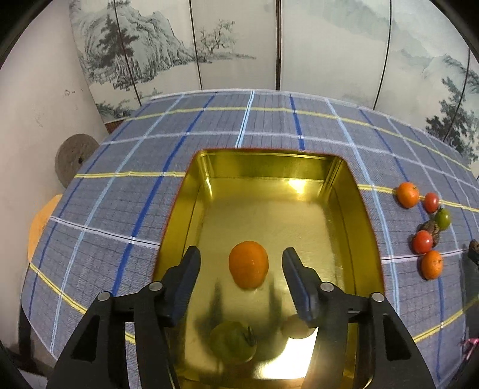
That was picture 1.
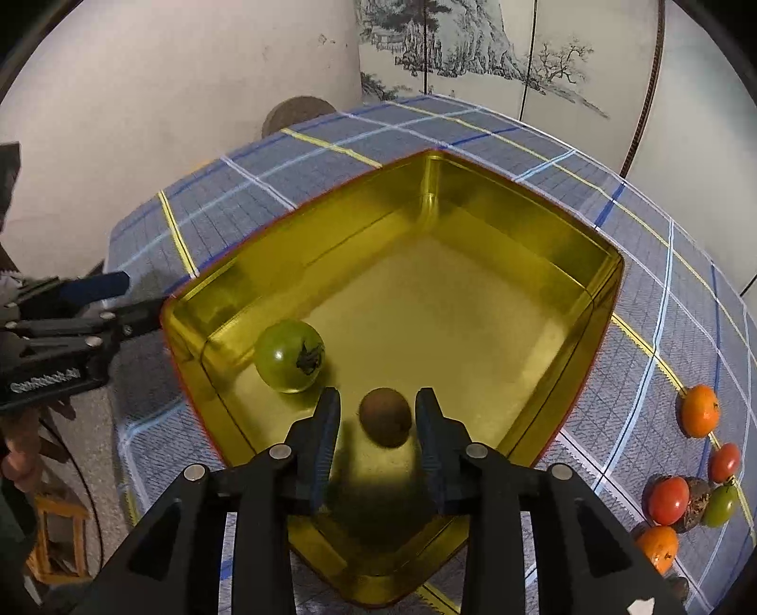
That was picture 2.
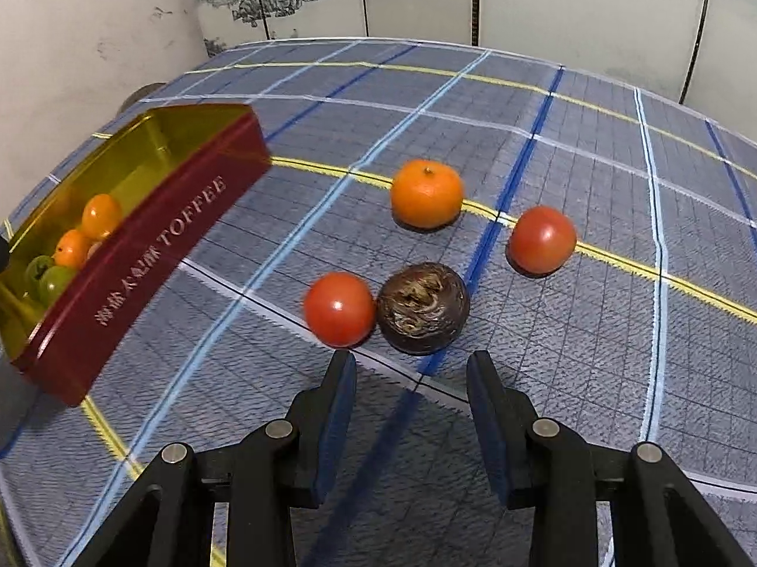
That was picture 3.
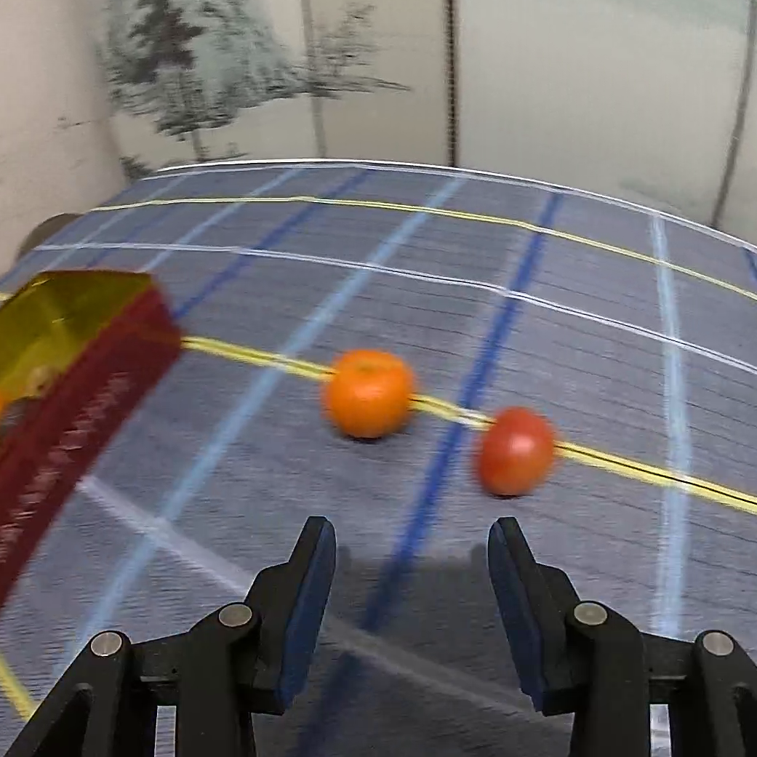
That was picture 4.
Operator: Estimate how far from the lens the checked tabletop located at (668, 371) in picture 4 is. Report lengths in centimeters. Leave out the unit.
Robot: 21.6
